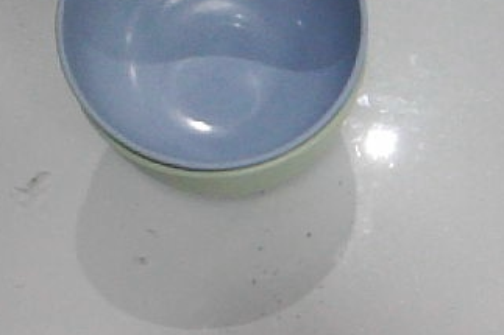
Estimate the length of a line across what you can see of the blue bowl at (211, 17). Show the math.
Physical span ≈ 13.3 cm
Edge pixels: (58, 36), (362, 36)
Apparent span = 362 - 58 = 304 px
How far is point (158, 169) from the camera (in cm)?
33.0
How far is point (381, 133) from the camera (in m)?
0.398
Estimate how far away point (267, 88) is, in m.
0.391
